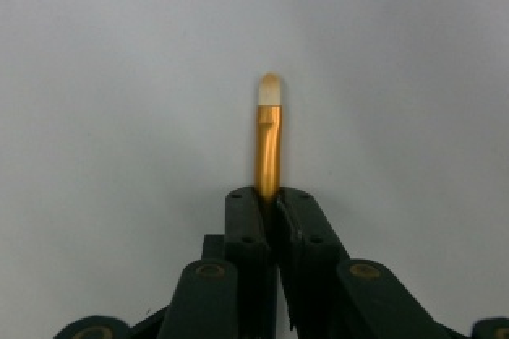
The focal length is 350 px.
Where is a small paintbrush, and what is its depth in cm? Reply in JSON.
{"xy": [266, 146], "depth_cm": 10.0}
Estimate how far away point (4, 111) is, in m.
0.10
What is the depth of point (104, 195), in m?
0.11
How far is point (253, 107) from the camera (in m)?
0.10
